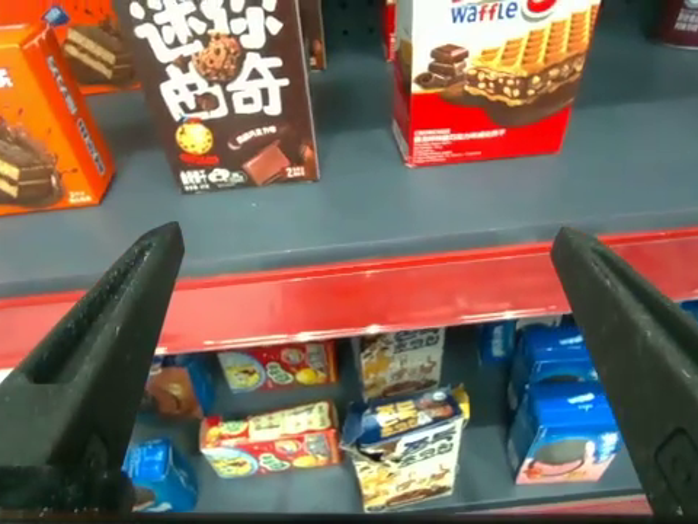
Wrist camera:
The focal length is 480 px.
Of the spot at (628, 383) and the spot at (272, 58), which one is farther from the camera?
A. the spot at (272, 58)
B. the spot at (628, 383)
A
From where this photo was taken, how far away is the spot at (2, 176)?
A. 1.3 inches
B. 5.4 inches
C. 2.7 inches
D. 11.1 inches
D
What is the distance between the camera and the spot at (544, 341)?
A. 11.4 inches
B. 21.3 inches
B
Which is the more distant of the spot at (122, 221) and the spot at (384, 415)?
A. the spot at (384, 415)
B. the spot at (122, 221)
A
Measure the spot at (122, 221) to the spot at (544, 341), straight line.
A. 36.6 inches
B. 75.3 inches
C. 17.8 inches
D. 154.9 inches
C
